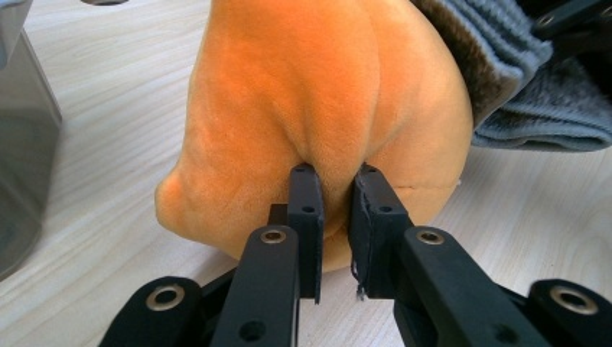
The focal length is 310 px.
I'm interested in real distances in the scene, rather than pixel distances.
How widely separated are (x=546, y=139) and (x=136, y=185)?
218mm

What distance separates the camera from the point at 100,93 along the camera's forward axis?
0.222 m

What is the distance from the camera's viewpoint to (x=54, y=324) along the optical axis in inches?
5.19

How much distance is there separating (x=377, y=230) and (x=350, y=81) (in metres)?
0.041

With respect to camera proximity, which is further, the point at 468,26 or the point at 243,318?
the point at 468,26

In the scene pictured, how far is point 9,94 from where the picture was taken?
13.8 cm

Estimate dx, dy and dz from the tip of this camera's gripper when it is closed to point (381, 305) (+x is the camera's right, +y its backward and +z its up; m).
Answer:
(0.028, -0.043, -0.059)

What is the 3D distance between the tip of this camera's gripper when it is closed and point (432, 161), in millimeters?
39

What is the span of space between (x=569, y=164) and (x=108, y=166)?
33.2 cm

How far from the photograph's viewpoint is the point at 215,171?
0.331 feet

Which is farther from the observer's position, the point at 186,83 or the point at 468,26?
the point at 186,83

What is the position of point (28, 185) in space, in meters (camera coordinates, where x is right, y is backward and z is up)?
(-0.130, -0.145, -0.006)

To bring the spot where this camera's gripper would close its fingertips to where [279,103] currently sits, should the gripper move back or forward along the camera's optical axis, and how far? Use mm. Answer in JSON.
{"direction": "back", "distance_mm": 20}

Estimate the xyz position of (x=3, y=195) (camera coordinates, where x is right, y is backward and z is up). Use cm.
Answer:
(-12.2, -12.6, -0.9)

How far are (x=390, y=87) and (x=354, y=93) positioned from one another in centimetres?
3.1

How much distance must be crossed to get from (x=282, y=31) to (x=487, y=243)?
6.88 inches

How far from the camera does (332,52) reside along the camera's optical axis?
0.283ft

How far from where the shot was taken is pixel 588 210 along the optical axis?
218 millimetres

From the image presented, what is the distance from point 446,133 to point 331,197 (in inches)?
1.98

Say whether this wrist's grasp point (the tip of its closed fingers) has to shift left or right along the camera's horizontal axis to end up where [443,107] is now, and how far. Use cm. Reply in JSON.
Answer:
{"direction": "right", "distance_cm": 4.3}

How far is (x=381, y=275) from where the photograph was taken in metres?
0.079

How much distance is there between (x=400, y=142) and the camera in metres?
0.107

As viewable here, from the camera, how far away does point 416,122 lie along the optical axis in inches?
4.56

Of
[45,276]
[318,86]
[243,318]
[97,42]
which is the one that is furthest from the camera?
[97,42]

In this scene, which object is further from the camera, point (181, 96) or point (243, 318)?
point (181, 96)

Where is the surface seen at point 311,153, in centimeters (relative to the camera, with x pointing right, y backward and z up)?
(0.1, -9.6, 0.6)

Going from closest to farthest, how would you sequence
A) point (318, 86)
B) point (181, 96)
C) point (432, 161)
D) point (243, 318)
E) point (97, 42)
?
point (243, 318), point (318, 86), point (432, 161), point (181, 96), point (97, 42)
